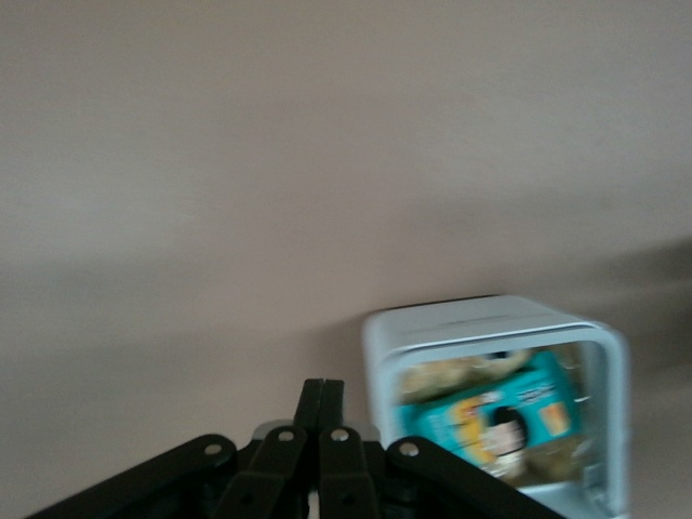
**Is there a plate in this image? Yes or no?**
No

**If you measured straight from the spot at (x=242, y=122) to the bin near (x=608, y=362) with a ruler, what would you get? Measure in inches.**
11.8

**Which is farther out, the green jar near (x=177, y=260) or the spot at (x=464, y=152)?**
Not visible

